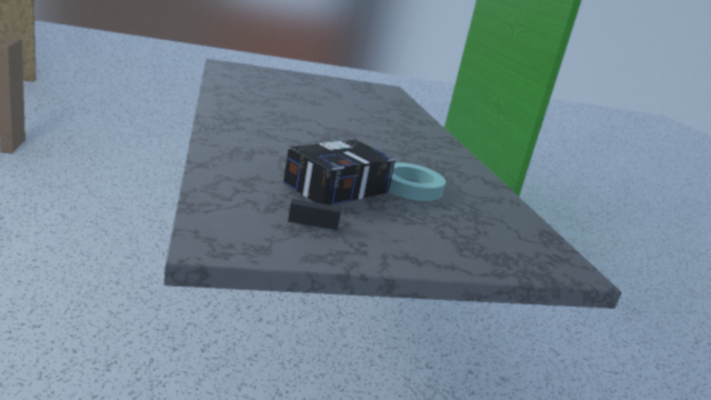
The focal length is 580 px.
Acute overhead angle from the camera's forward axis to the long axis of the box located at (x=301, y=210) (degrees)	87°
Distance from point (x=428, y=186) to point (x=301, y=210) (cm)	27 cm
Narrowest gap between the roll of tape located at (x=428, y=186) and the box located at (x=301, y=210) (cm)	18 cm
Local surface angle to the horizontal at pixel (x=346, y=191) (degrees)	90°
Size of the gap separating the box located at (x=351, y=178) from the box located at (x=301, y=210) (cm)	5 cm
